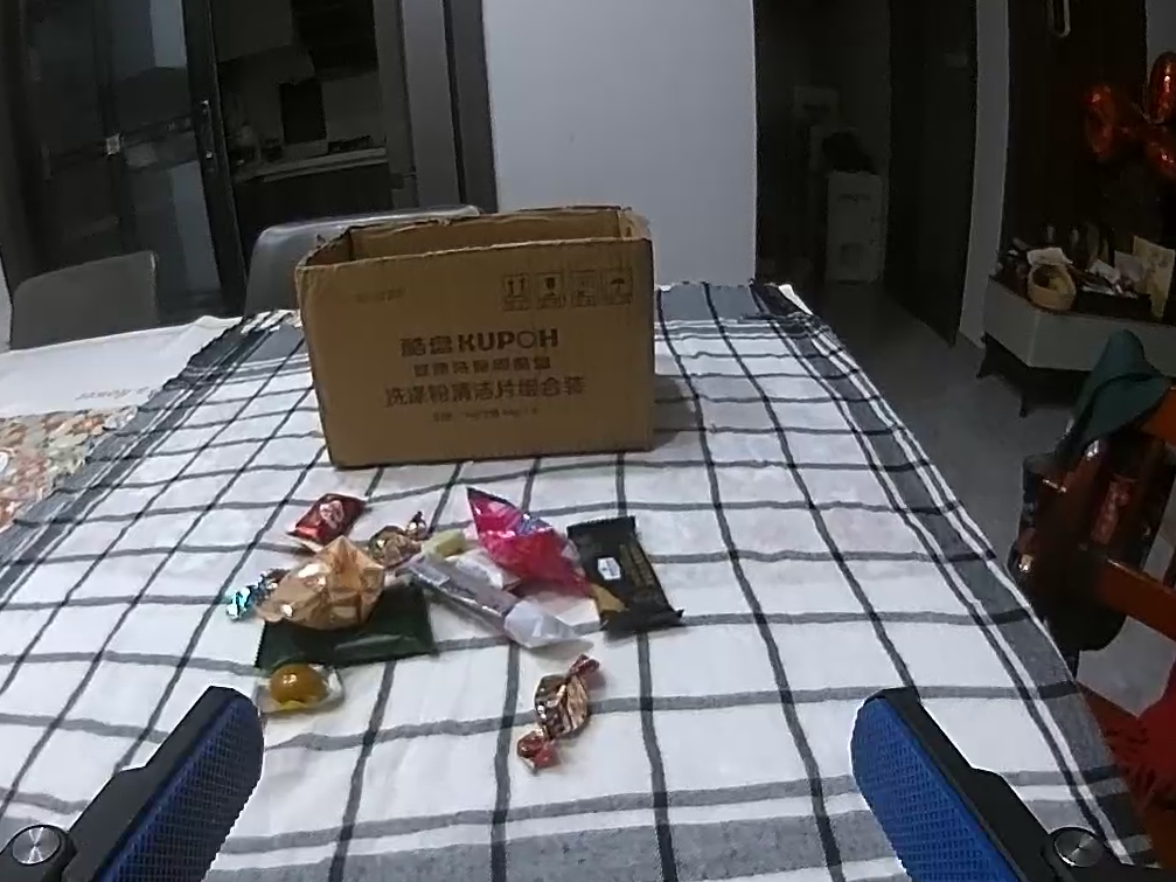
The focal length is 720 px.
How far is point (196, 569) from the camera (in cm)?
41.8
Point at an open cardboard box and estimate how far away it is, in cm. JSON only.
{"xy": [485, 363], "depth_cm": 47.3}
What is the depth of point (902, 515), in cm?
42.0
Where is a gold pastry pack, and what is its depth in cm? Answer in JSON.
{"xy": [324, 588], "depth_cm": 32.6}
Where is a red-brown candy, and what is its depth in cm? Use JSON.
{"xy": [563, 708], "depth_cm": 29.4}
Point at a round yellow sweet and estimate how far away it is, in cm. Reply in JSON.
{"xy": [298, 685], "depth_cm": 31.3}
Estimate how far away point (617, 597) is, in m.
0.36
